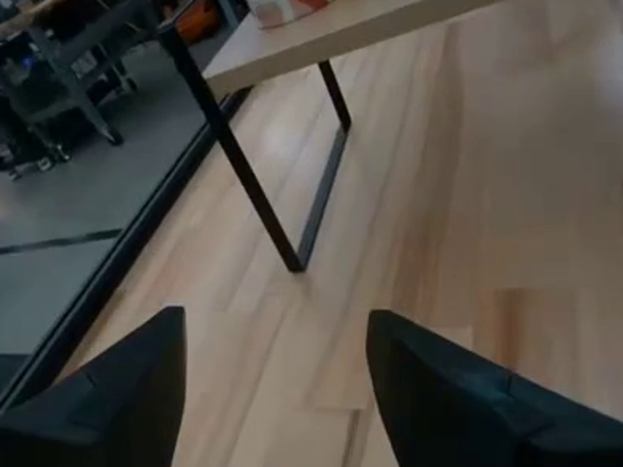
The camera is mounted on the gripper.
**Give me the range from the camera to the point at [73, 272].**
It's about 93.6 inches away.

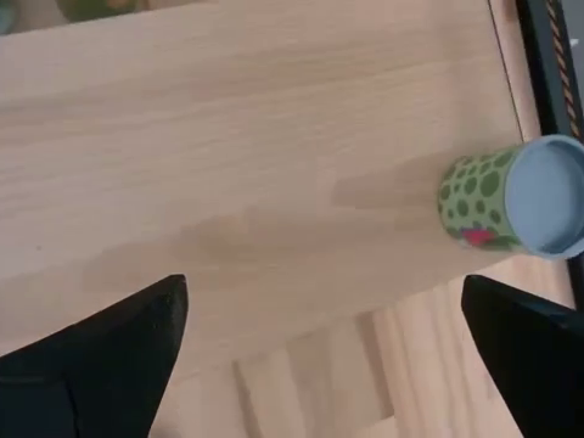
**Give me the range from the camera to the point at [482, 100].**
It's about 10.1 inches away.

